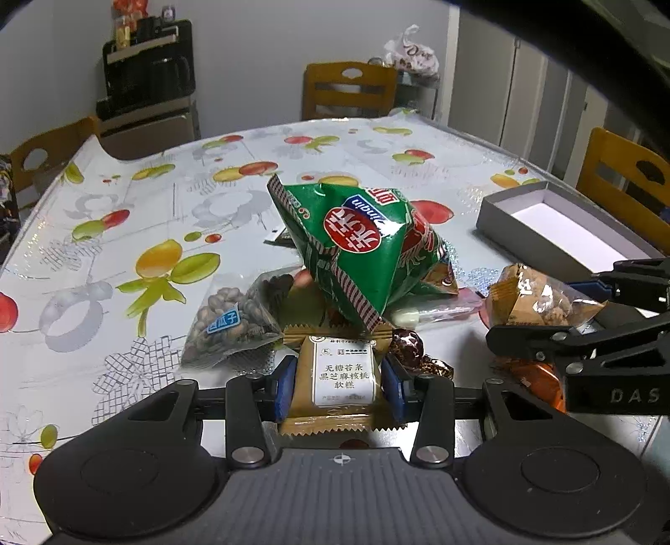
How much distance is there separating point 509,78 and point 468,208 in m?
2.393

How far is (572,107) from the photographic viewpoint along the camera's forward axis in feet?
6.800

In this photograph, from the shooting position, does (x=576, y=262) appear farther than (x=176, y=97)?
No

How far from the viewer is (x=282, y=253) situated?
0.930 feet

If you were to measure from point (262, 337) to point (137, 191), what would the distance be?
402mm

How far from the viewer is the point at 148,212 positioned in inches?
13.80

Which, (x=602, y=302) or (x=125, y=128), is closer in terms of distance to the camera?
(x=602, y=302)

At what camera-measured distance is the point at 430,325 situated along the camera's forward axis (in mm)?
223

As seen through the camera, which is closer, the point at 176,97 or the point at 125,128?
the point at 125,128

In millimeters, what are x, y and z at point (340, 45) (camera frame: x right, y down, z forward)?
(-12, -1137, 1165)

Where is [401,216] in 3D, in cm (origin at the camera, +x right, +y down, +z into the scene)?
(3.3, -3.8, 16.9)

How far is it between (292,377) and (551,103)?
9.036 ft

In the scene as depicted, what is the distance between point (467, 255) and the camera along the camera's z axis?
0.289m

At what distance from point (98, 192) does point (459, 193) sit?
22.61 inches

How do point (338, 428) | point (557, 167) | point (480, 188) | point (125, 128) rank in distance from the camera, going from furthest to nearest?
point (557, 167), point (125, 128), point (480, 188), point (338, 428)

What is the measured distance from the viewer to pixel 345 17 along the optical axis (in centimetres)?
106.9

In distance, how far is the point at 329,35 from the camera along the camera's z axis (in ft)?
3.664

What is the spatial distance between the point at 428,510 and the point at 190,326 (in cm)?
21.5

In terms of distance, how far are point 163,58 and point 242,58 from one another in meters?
0.369

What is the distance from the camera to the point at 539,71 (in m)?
1.550

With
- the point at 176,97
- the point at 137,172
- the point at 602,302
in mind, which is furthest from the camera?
the point at 176,97

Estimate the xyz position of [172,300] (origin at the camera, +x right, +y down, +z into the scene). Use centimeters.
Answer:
(-14.2, 1.2, 23.4)

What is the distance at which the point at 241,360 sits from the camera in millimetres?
196
